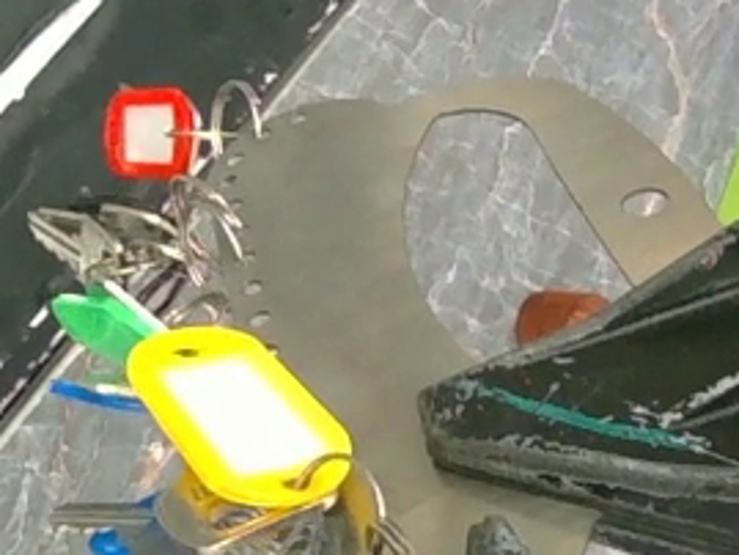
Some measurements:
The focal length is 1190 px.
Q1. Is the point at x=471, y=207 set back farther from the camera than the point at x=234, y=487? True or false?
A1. true

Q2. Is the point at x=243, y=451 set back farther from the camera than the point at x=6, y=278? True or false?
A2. false

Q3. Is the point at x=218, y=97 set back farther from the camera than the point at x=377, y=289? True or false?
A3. true

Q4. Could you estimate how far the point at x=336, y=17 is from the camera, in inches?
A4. 17

